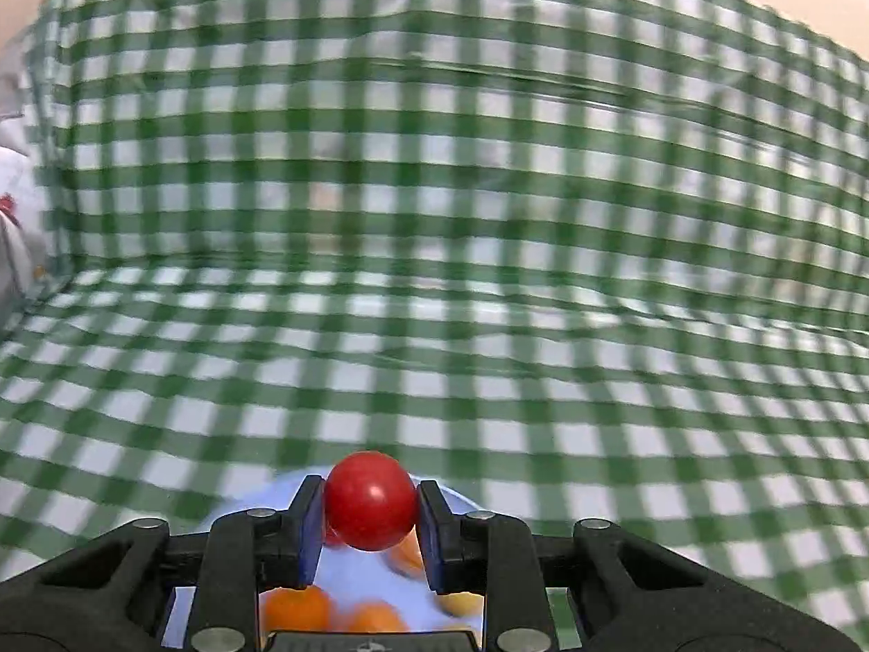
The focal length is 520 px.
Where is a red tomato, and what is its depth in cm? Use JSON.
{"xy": [367, 494], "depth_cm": 13.4}
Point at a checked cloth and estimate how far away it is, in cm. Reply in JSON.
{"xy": [555, 225], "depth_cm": 55.2}
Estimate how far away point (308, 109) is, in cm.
51.5
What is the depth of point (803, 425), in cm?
39.1
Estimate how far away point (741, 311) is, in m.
0.547
